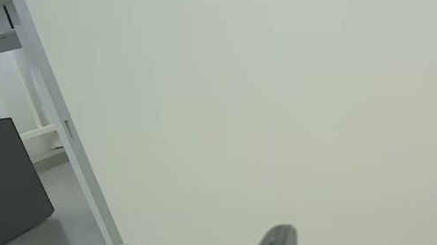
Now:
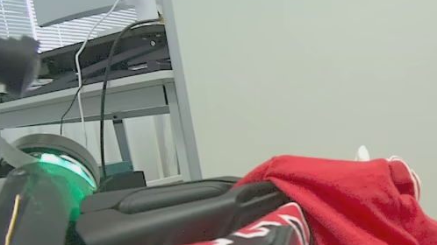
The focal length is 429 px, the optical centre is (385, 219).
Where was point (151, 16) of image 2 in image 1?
out of view
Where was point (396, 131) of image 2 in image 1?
[269, 28]
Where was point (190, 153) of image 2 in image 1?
[46, 77]
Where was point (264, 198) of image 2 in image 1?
moved
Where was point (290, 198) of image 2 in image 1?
moved
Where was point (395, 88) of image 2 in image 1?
out of view
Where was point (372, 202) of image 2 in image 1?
moved
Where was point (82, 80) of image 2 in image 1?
out of view
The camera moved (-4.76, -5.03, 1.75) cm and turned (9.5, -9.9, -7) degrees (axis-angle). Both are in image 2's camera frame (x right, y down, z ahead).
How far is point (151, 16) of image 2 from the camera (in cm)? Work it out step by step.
Same point in image 1: out of view, so can't triangulate
Estimated depth ≈ 105.6 cm
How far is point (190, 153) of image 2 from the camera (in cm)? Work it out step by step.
Same point in image 1: (46, 77)
Lens distortion: too large to triangulate
Estimated depth ≈ 85.2 cm
